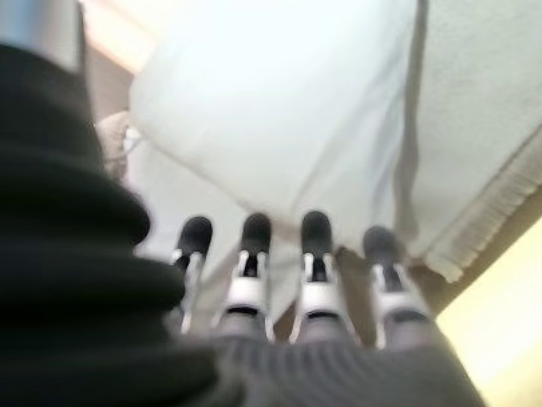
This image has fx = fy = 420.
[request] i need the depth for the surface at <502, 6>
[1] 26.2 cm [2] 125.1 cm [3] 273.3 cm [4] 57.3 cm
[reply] 4
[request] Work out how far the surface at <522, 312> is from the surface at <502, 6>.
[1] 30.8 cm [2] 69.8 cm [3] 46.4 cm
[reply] 3
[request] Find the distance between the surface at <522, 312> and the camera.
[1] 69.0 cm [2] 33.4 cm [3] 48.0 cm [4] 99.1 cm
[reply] 1
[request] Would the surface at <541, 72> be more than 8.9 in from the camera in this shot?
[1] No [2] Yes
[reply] 2
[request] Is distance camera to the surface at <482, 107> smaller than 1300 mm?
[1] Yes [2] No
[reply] 1
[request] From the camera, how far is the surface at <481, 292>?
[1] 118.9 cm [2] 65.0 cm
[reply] 2
